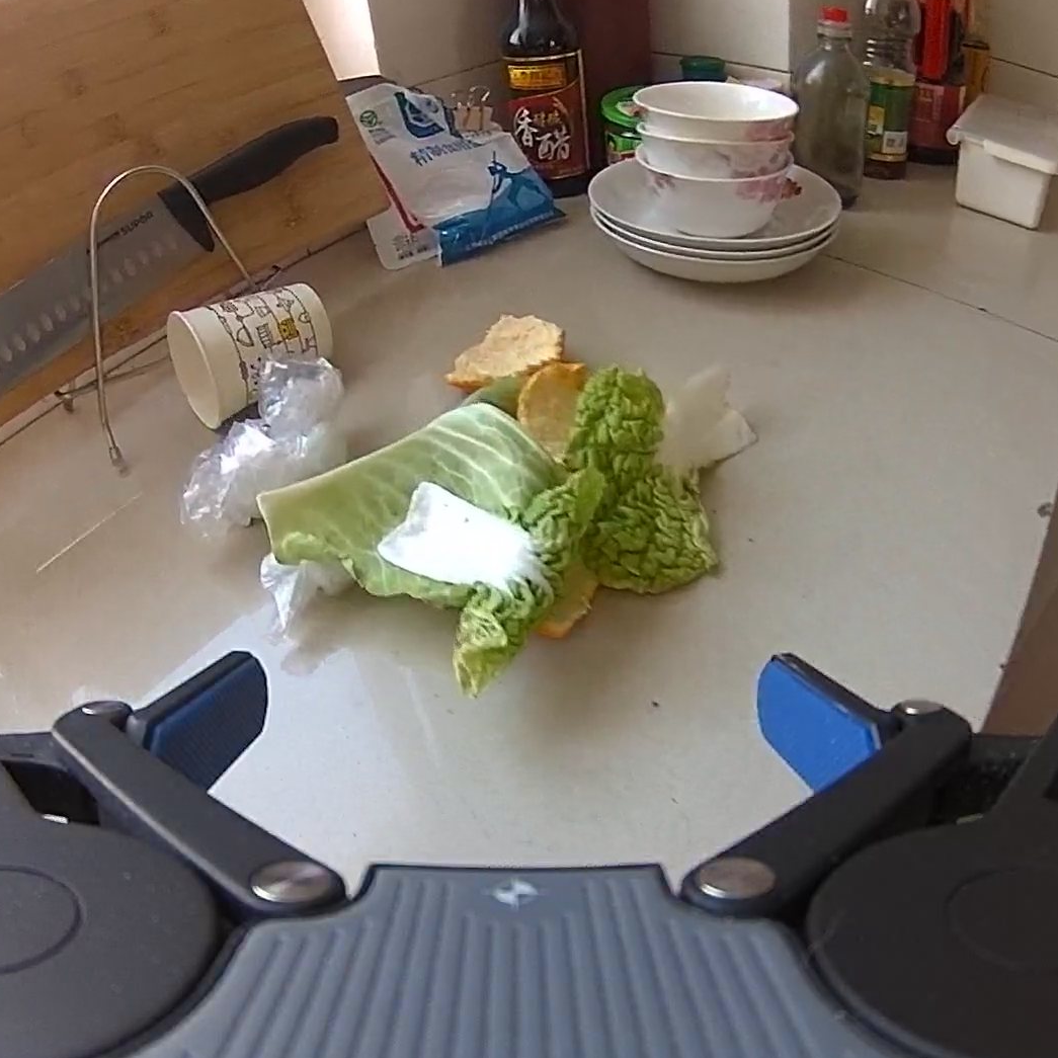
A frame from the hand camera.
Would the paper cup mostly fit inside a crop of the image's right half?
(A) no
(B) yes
A

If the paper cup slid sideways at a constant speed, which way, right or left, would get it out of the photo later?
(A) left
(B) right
B

